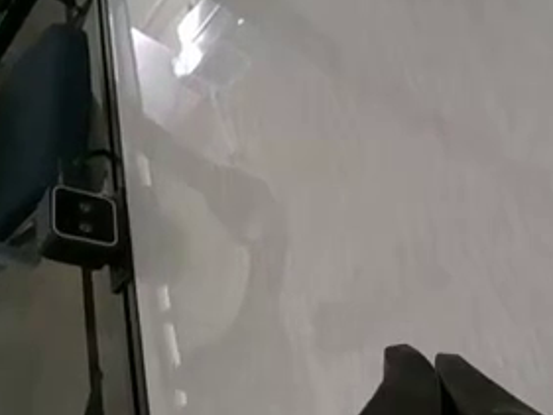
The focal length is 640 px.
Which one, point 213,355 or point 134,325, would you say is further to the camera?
point 134,325

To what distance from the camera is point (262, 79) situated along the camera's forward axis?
40.5cm

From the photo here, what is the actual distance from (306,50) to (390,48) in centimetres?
6.8

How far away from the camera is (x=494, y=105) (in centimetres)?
26.6

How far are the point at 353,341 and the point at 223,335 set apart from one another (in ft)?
0.335

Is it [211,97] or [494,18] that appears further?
[211,97]

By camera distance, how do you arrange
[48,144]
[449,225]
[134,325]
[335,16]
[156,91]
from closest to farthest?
[449,225], [335,16], [134,325], [156,91], [48,144]

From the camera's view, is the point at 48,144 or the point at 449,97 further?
the point at 48,144

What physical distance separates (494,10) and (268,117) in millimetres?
153

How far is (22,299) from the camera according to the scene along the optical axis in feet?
9.406

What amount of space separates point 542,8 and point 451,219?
0.315ft

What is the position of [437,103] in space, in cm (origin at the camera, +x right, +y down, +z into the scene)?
(7.5, -4.8, 29.1)

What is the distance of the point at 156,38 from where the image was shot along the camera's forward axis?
1.756 feet

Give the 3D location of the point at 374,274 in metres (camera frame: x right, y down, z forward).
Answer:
(0.047, 0.031, 0.292)

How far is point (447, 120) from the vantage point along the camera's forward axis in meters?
0.284

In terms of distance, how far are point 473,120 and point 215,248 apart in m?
0.186

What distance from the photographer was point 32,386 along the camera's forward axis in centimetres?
257.1

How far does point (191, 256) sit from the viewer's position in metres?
0.415

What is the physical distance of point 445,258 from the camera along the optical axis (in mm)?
264

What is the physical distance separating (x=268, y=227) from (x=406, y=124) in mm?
103

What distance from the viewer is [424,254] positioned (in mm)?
273

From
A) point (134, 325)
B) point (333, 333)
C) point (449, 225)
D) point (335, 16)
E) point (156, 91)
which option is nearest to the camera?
point (449, 225)

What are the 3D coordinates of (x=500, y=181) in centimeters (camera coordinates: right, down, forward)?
(9.3, -1.1, 25.3)
